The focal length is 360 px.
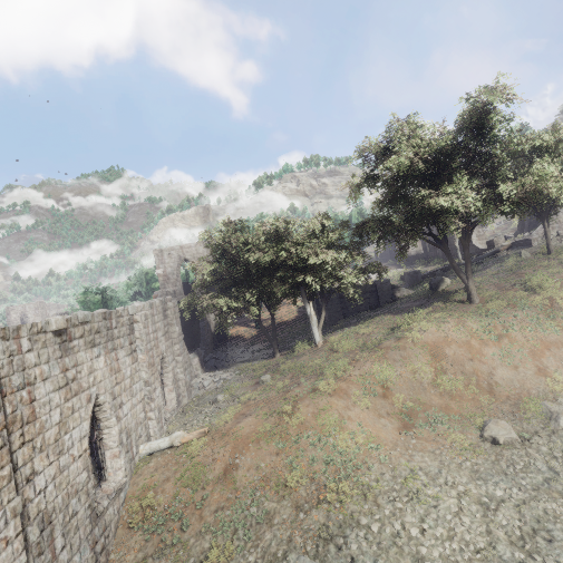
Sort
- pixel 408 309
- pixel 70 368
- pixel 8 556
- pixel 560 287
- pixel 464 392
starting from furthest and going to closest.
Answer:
pixel 408 309, pixel 560 287, pixel 464 392, pixel 70 368, pixel 8 556

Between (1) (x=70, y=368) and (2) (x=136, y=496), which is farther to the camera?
(2) (x=136, y=496)

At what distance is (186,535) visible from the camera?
11.3 meters

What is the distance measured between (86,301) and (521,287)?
118 feet

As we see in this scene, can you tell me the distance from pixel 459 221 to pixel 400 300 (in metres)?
9.58

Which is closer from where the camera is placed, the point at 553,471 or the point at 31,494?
the point at 31,494

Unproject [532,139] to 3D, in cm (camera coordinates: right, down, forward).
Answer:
(1339, -756, 1842)

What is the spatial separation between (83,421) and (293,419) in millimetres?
7141

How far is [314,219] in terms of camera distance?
76.2 ft

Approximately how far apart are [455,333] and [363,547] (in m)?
11.2

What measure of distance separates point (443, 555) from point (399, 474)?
8.67ft

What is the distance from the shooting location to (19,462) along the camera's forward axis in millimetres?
8459

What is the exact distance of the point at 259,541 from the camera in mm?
10729

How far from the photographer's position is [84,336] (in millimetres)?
12102

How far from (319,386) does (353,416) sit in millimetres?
1886

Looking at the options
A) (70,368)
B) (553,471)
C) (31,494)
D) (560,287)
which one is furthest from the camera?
(560,287)

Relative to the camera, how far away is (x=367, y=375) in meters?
16.5

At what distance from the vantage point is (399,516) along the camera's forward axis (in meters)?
10.8

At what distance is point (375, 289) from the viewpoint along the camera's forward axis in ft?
103

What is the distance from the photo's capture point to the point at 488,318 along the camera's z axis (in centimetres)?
1886

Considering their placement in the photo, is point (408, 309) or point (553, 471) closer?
point (553, 471)

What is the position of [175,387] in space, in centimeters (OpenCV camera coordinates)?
(-602, 600, 2080)

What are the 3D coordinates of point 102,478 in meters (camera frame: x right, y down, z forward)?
(-6.69, 7.35, 13.85)
